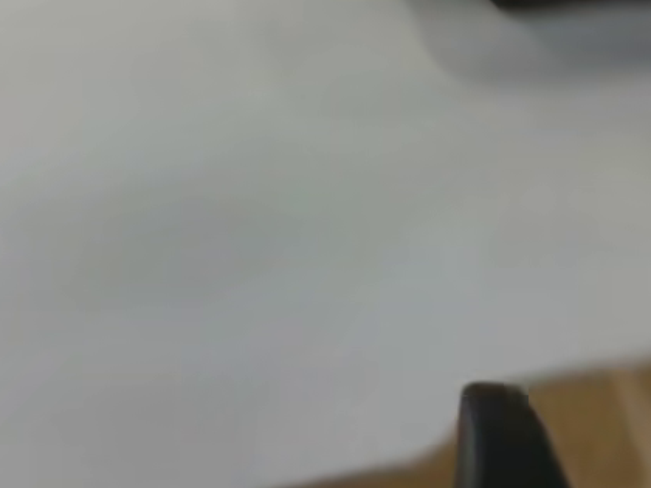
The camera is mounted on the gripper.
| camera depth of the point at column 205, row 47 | 52.2 centimetres |
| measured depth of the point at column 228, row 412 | 45.7 centimetres |
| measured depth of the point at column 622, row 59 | 54.2 centimetres |
